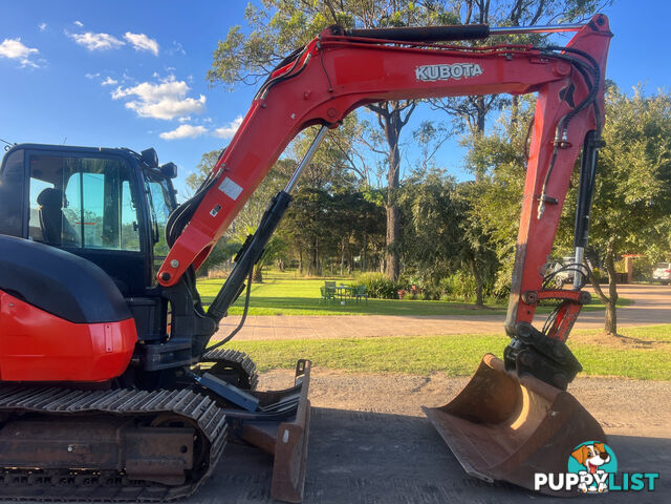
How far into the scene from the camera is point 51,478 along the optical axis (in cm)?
356

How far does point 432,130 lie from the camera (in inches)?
1097

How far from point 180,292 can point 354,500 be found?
7.54ft

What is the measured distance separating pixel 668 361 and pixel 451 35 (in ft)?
25.4

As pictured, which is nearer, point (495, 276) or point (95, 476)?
point (95, 476)

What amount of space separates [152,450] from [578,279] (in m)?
3.91

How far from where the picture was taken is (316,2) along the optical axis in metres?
20.4

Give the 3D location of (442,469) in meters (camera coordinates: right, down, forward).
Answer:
(0.95, 1.93, 4.13)

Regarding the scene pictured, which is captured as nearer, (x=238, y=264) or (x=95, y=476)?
(x=95, y=476)

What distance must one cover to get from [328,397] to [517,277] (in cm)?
319

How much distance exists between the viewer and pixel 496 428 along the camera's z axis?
483 cm

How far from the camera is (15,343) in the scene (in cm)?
348

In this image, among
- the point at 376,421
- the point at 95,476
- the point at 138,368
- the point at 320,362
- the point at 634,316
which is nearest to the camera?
the point at 95,476

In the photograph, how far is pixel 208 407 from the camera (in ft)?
12.0

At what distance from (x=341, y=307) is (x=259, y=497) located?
1430 centimetres

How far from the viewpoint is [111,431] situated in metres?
3.51

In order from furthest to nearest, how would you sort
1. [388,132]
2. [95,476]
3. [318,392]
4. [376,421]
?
[388,132]
[318,392]
[376,421]
[95,476]

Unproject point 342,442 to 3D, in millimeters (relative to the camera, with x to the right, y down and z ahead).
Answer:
(69, 1933, 4727)

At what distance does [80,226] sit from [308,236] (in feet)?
144

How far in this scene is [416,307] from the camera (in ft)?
59.9

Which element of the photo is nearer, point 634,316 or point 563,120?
point 563,120

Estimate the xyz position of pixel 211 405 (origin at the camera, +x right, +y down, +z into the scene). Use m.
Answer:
(-0.98, 1.22, 3.69)

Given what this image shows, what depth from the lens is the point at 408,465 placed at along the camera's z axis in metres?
4.21
